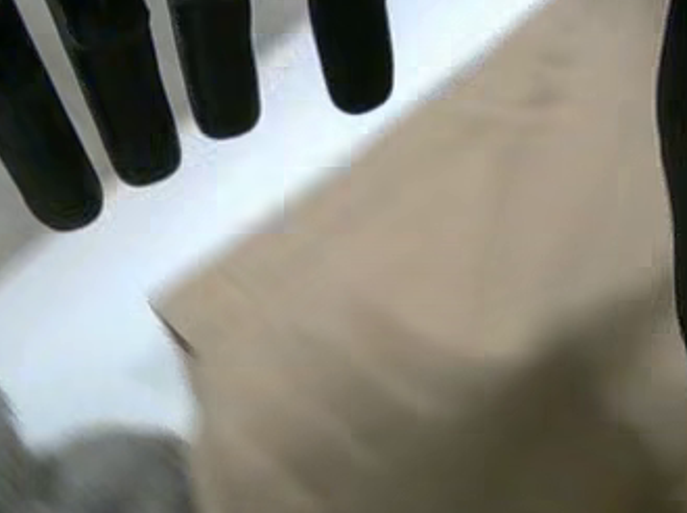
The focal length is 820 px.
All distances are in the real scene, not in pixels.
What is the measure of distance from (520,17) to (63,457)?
0.320 metres

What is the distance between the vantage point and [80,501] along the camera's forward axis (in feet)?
0.785

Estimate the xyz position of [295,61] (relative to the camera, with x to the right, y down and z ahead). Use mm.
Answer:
(-37, -148, 646)

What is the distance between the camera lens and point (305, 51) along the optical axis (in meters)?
0.654

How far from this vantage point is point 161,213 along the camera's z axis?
52.3 centimetres

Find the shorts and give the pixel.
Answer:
[416, 416]

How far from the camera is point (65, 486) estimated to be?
245 millimetres

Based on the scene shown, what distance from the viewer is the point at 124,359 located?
379 millimetres

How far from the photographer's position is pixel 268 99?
1.977 ft

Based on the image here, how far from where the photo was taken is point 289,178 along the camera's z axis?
0.447 m

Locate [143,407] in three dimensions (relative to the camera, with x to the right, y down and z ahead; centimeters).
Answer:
(-8.2, 6.2, 33.3)

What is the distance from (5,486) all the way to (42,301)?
302 millimetres

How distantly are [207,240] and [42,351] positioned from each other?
0.110m

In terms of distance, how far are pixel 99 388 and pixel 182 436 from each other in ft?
0.288

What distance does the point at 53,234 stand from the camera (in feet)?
2.124
